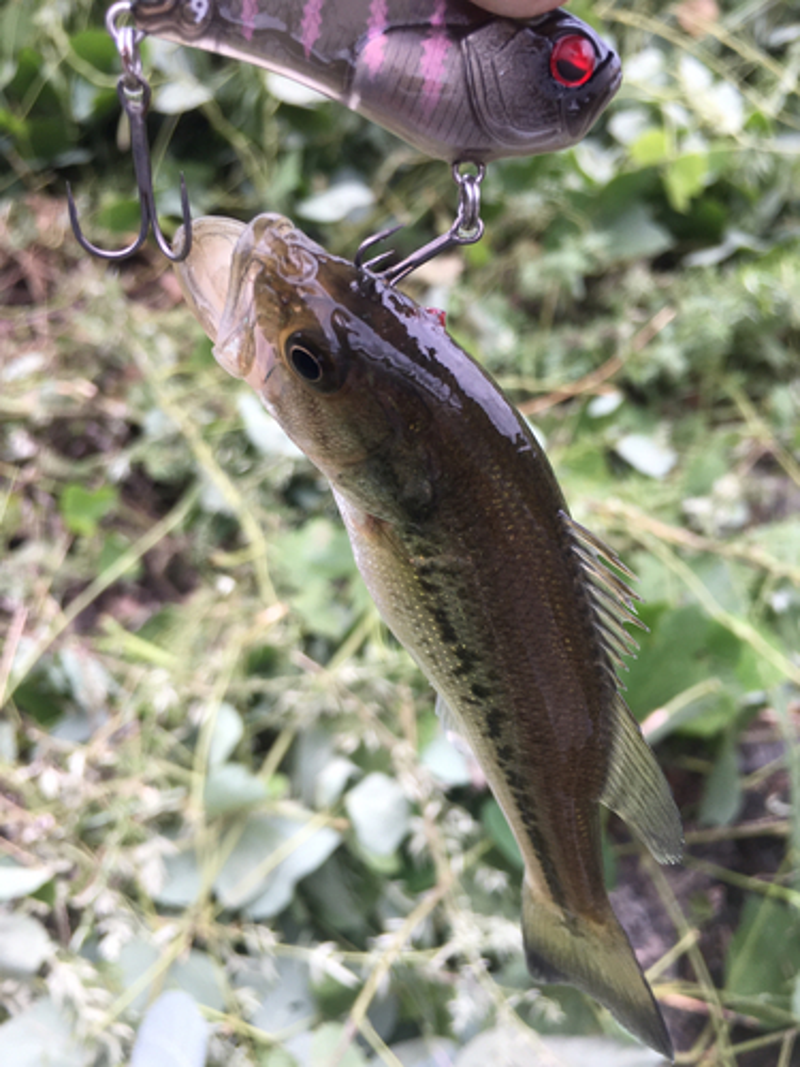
The direct distance between point (385, 37) and the metal hook shank at pixel (139, 152) works out to 4cm.
The distance between the lens and point (336, 440) is 13cm.
The metal hook shank at pixel (139, 152) lies at roughly 13cm from the camera.
